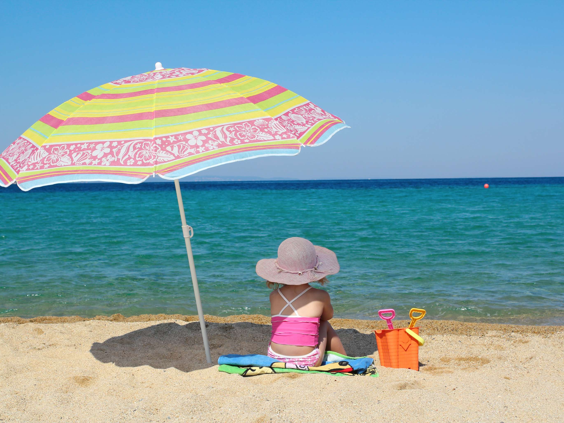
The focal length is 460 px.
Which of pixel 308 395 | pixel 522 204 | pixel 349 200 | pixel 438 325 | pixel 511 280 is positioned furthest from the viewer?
pixel 349 200

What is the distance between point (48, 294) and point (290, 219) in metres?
10.5

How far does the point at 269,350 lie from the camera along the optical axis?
10.9 feet

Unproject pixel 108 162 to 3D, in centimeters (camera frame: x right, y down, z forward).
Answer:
(-99, -28, 262)

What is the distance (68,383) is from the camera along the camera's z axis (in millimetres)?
3157

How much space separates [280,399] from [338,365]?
1.95ft

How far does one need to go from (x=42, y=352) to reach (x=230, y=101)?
274 cm

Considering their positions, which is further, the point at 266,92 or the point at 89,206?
the point at 89,206

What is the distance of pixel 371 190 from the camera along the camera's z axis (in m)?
45.7

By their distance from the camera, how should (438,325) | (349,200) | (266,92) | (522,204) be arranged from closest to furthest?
(266,92), (438,325), (522,204), (349,200)

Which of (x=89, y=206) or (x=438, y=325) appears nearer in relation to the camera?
(x=438, y=325)

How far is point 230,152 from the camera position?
8.33ft

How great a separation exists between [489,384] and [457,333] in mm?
1559

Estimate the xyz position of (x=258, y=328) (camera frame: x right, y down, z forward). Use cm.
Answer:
(-24, 121, 475)

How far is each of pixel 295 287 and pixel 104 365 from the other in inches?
66.7

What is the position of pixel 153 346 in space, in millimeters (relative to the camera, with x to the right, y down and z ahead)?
(-1166, 1229, 4161)

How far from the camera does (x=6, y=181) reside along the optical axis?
2878 millimetres

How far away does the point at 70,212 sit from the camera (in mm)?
20179

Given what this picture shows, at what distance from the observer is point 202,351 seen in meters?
4.04

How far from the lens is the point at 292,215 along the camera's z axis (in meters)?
17.9

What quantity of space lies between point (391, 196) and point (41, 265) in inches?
1076

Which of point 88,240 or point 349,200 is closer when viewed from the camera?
point 88,240

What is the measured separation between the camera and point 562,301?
5786 millimetres
